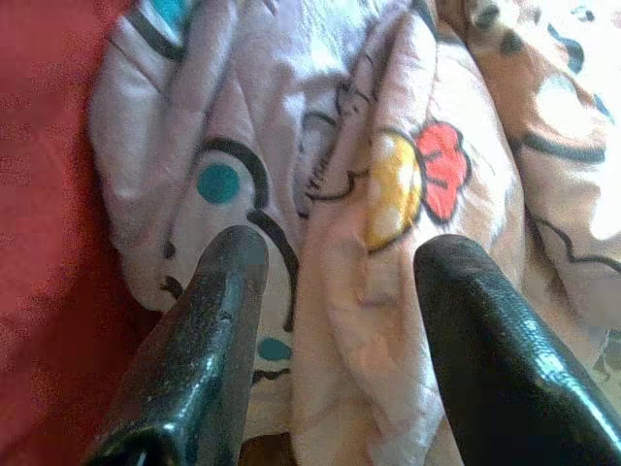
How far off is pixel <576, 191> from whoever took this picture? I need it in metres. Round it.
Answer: Pixel <576, 191> appears at a camera distance of 0.24 metres.
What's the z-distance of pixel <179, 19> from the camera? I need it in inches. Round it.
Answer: In this image, the depth of pixel <179, 19> is roughly 10 inches.
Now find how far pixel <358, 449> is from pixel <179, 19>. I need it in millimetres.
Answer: The distance from pixel <179, 19> to pixel <358, 449> is 295 millimetres.
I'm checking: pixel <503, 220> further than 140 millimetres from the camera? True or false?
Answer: True.
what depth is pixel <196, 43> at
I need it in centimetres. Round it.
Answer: From the lens, pixel <196, 43> is about 25 centimetres away.
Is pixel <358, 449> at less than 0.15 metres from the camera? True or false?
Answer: False.
